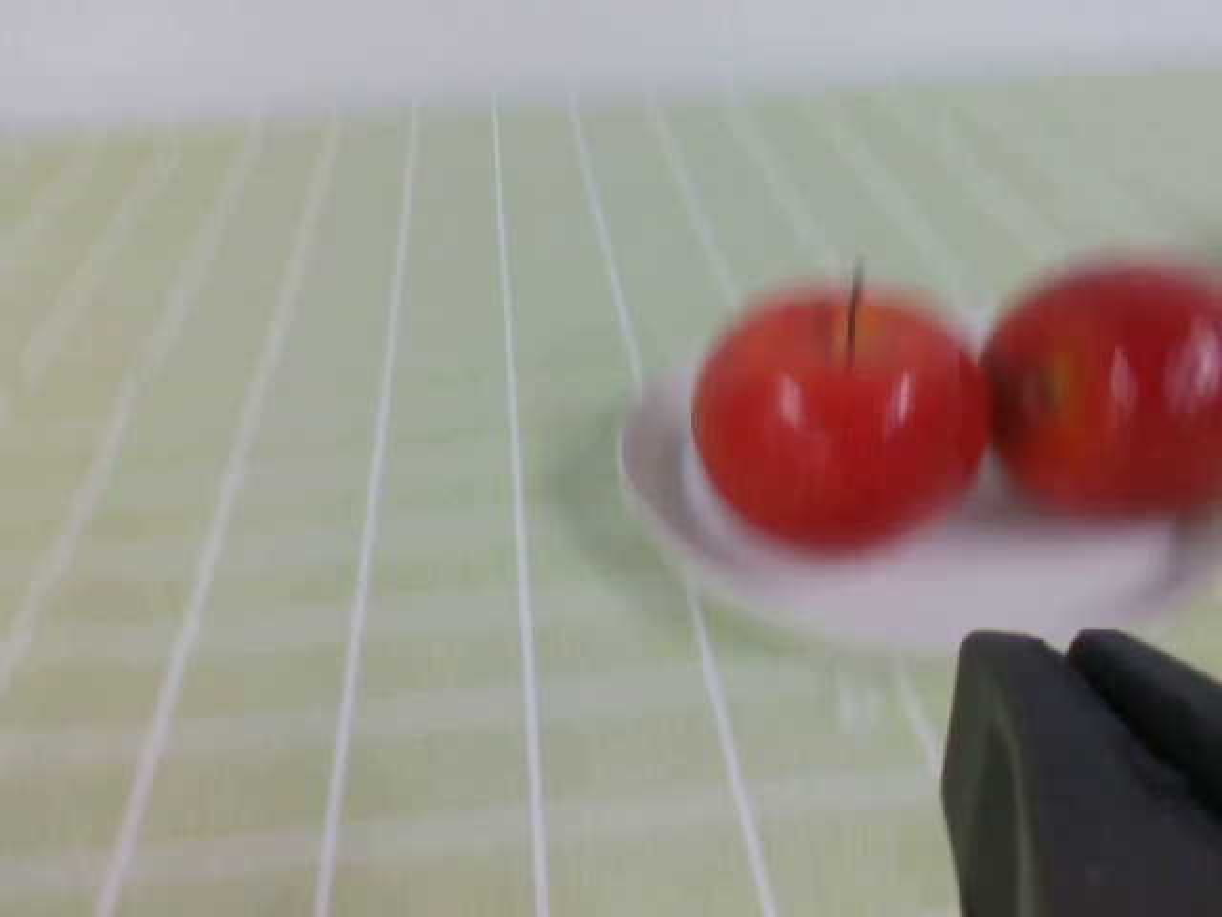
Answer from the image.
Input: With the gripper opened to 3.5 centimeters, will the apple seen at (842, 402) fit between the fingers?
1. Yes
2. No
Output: 2.
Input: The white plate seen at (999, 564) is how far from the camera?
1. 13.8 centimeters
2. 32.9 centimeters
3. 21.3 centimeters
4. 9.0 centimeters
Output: 2.
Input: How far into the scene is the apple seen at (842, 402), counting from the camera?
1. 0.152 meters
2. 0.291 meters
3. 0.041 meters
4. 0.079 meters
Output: 2.
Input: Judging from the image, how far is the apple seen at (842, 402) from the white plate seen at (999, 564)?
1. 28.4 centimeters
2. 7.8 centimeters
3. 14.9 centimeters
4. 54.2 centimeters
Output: 2.
